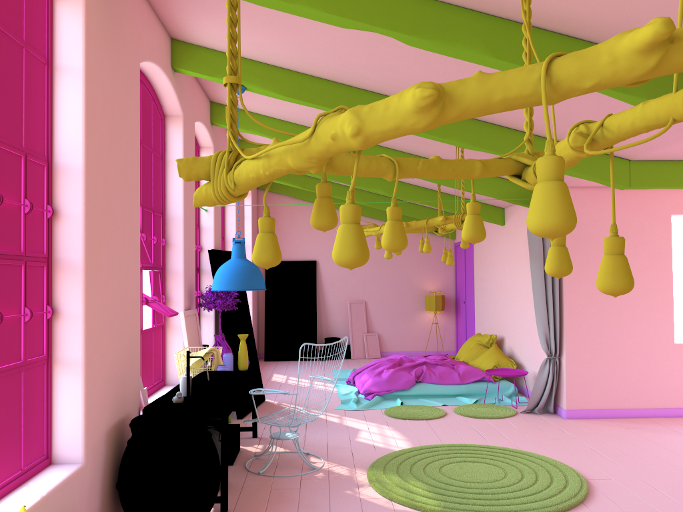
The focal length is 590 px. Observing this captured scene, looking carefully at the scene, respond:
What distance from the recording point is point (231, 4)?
85.1 inches

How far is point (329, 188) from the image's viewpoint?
2135mm

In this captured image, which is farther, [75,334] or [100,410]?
[100,410]

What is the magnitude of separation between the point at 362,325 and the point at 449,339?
6.62ft

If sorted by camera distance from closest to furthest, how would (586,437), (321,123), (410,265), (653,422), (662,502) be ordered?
1. (321,123)
2. (662,502)
3. (586,437)
4. (653,422)
5. (410,265)

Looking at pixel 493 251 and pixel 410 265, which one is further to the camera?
pixel 410 265

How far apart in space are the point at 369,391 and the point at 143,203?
15.3 feet

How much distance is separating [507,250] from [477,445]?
436 centimetres

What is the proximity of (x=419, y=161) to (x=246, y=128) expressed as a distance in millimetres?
5798

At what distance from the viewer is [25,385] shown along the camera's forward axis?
3251 millimetres

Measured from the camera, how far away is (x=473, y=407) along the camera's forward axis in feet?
26.3

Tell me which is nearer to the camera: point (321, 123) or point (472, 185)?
point (321, 123)

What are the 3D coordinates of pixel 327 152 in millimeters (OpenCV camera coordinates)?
(-39, -300, 1608)

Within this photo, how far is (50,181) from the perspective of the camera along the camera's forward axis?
11.7ft

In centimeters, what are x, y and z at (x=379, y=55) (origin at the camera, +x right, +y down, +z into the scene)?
(31, -169, 484)

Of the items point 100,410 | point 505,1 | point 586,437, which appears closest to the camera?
point 505,1

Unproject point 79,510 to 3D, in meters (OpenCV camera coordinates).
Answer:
(-1.53, 1.44, 3.44)

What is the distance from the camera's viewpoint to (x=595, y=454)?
5.96 metres

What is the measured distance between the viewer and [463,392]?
347 inches

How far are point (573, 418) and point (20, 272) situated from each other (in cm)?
656

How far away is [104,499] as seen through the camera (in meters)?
3.84

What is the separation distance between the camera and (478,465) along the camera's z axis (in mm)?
5484

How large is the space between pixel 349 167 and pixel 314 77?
382 centimetres
